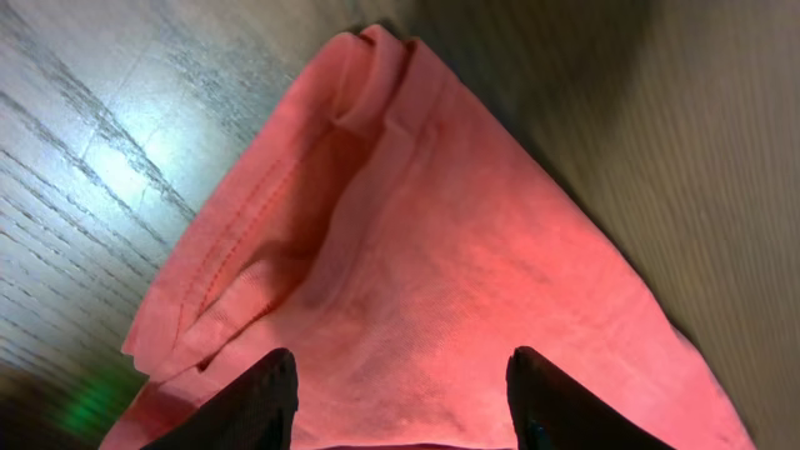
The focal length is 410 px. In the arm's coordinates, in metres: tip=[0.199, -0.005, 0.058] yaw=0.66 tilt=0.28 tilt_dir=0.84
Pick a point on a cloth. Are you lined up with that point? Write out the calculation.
Cloth: pixel (390, 251)
Spot straight below the gripper: (351, 242)
Offset right in the image ≈ 0.016 m
Offset up in the image ≈ -0.006 m
Image right, in the arm's axes = (cos(yaw), sin(yaw)) = (cos(0.66), sin(0.66)) = (0.790, 0.613)
Image up, in the arm's axes = (-sin(yaw), cos(yaw)) = (-0.613, 0.790)
Move = offset right · image right + offset up · image up = 0.016 · (0.790, 0.613) + (-0.006) · (-0.613, 0.790) = (0.016, 0.005) m
Target = tip + move = (0.199, -0.005) + (0.016, 0.005) = (0.215, 0.000) m
Length of the move = √(0.016² + 0.005²) = 0.017 m
Lined up (within 0.02 m)? 0.017 < 0.02, so yes
